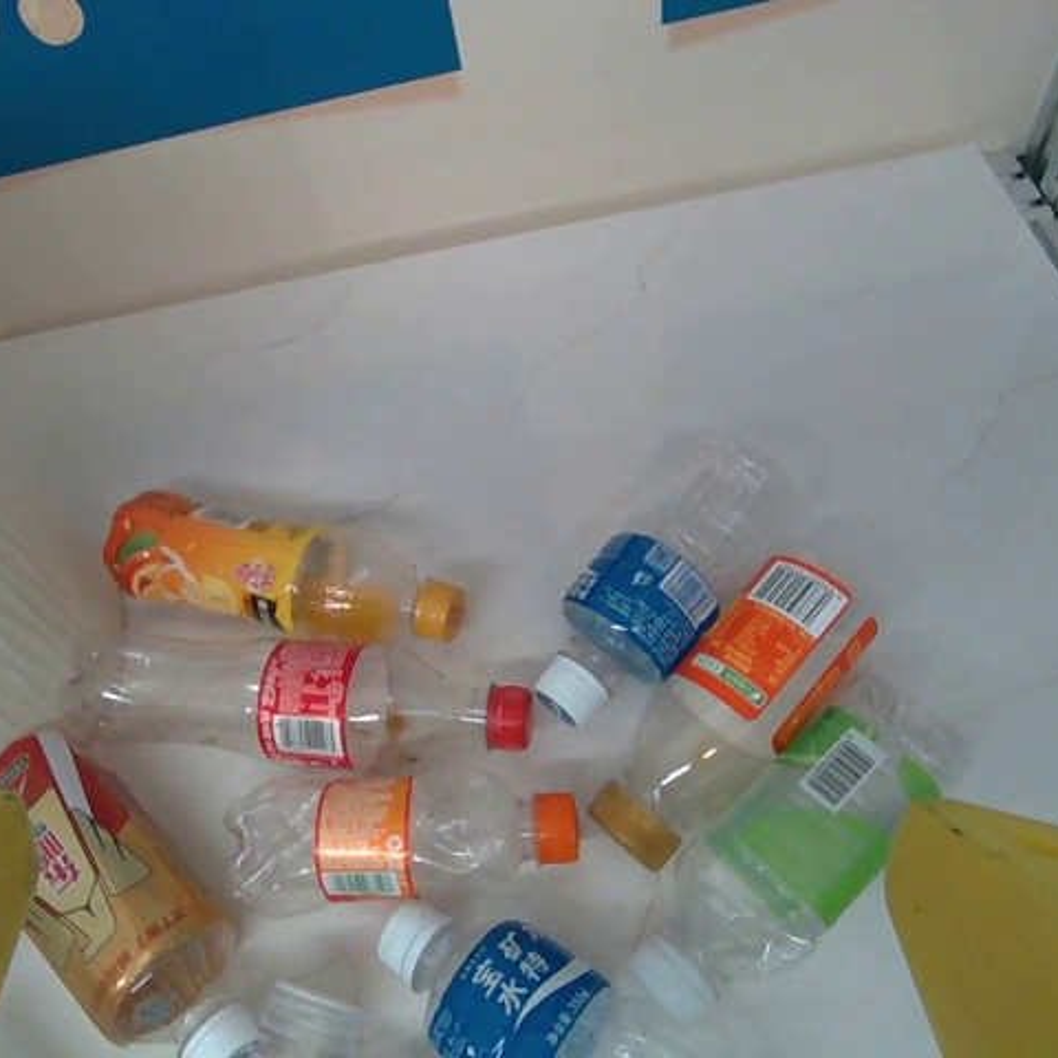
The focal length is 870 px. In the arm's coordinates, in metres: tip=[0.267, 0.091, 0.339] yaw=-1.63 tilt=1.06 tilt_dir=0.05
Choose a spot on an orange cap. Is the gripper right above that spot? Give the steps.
Orange cap: pixel (556, 814)
Spot straight below the gripper: (598, 1023)
Error right in the image ≈ -0.011 m
Error up in the image ≈ 0.082 m
Image right, in the arm's axes = (cos(yaw), sin(yaw)) = (cos(-1.63), sin(-1.63)) = (-0.059, -0.998)
Image up, in the arm's axes = (-sin(yaw), cos(yaw)) = (0.998, -0.059)
Move = error right · image right + error up · image up = -0.011 · (-0.059, -0.998) + 0.082 · (0.998, -0.059) = (0.082, 0.006) m
New position = tip + move = (0.267, 0.091) + (0.082, 0.006) = (0.349, 0.097) m
Length of the move = √(0.082² + 0.006²) = 0.082 m
Lined up (within 0.02 m)? 0.082 ≥ 0.02, so no
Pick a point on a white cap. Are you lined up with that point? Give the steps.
White cap: pixel (567, 688)
Spot straight below the gripper: (598, 1023)
Error right in the image ≈ -0.002 m
Error up in the image ≈ 0.137 m
Image right, in the arm's axes = (cos(yaw), sin(yaw)) = (cos(-1.63), sin(-1.63)) = (-0.059, -0.998)
Image up, in the arm's axes = (-sin(yaw), cos(yaw)) = (0.998, -0.059)
Move = error right · image right + error up · image up = -0.002 · (-0.059, -0.998) + 0.137 · (0.998, -0.059) = (0.137, -0.006) m
New position = tip + move = (0.267, 0.091) + (0.137, -0.006) = (0.404, 0.085) m
Length of the move = √(0.137² + (-0.006)²) = 0.137 m
Lined up (within 0.02 m)? 0.137 ≥ 0.02, so no
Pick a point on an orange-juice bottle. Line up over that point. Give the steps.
Orange-juice bottle: pixel (316, 583)
Spot straight below the gripper: (598, 1023)
Error right in the image ≈ -0.126 m
Error up in the image ≈ 0.201 m
Image right, in the arm's axes = (cos(yaw), sin(yaw)) = (cos(-1.63), sin(-1.63)) = (-0.059, -0.998)
Image up, in the arm's axes = (-sin(yaw), cos(yaw)) = (0.998, -0.059)
Move = error right · image right + error up · image up = -0.126 · (-0.059, -0.998) + 0.201 · (0.998, -0.059) = (0.208, 0.114) m
New position = tip + move = (0.267, 0.091) + (0.208, 0.114) = (0.475, 0.205) m
Length of the move = √(0.208² + 0.114²) = 0.237 m
Already lined up (within 0.02 m)? 0.237 ≥ 0.02, so no
